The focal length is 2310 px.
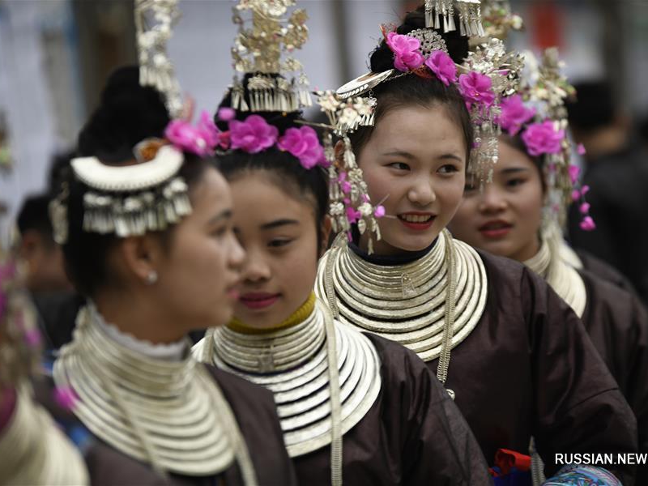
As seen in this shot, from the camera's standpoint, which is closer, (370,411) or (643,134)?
(370,411)

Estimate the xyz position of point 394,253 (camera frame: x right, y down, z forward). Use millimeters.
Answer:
(198, 28, 6471)

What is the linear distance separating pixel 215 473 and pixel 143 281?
0.41m

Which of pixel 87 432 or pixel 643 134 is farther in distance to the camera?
pixel 643 134

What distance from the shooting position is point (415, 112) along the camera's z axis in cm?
620

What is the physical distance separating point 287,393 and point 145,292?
0.93 metres

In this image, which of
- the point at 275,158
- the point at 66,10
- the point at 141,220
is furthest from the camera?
the point at 66,10

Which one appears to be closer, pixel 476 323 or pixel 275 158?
pixel 275 158

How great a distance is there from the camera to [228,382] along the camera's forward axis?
4.90 m

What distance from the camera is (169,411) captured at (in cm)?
442

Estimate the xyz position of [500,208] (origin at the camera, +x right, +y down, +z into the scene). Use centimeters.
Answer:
(58, -11, 767)

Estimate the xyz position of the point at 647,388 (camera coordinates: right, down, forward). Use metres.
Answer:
(1.04, 0.47, 7.45)

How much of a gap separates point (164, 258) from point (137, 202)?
0.18m

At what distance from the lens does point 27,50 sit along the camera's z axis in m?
13.1

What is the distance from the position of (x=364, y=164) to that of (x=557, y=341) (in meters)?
0.77

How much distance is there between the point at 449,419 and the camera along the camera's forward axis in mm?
5611

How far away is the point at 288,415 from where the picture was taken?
526 centimetres

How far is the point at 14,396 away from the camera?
396 centimetres

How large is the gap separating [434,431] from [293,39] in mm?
993

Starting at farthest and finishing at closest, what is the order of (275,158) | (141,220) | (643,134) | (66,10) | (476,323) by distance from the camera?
(643,134)
(66,10)
(476,323)
(275,158)
(141,220)

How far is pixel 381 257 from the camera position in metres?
6.41

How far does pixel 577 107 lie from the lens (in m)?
14.9

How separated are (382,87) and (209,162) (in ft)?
6.06
